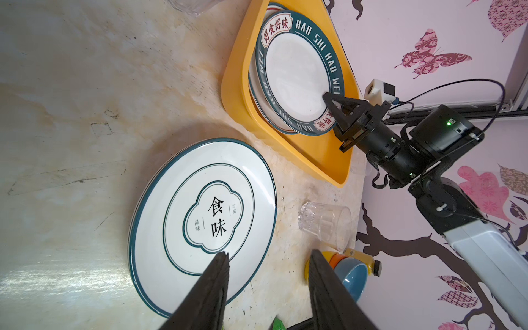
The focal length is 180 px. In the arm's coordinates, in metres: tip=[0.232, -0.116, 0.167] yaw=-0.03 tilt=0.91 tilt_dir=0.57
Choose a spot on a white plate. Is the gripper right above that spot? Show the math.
White plate: at (200, 217)
Where the gripper would land: (163, 210)
Gap right in the picture ≈ 0.044 m
Gap up in the picture ≈ -0.019 m
Picture right, in the arm's axes = (cos(yaw), sin(yaw)) = (cos(-0.03), sin(-0.03)) = (1.000, -0.030)
Picture up, in the arm's axes = (-sin(yaw), cos(yaw)) = (0.030, 1.000)
Move = gap right × picture right + gap up × picture up = 0.044 × (1.000, -0.030) + (-0.019) × (0.030, 1.000) = (0.043, -0.020) m
Target = tip + move = (0.232, -0.116) + (0.043, -0.020) = (0.275, -0.136) m
Distance to move = √(0.043² + (-0.020)²) = 0.047 m
Lined up (within 0.02 m)? 0.047 ≥ 0.02, so no
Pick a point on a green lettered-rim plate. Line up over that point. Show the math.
Green lettered-rim plate: at (297, 74)
Where the gripper would land: (163, 210)
Gap right in the picture ≈ 0.214 m
Gap up in the picture ≈ 0.190 m
Picture right, in the arm's axes = (cos(yaw), sin(yaw)) = (cos(-0.03), sin(-0.03)) = (1.000, -0.030)
Picture up, in the arm's axes = (-sin(yaw), cos(yaw)) = (0.030, 1.000)
Move = gap right × picture right + gap up × picture up = 0.214 × (1.000, -0.030) + 0.190 × (0.030, 1.000) = (0.220, 0.184) m
Target = tip + move = (0.232, -0.116) + (0.220, 0.184) = (0.452, 0.068) m
Distance to move = √(0.220² + 0.184²) = 0.287 m
Lined up already (within 0.02 m)? 0.287 ≥ 0.02, so no
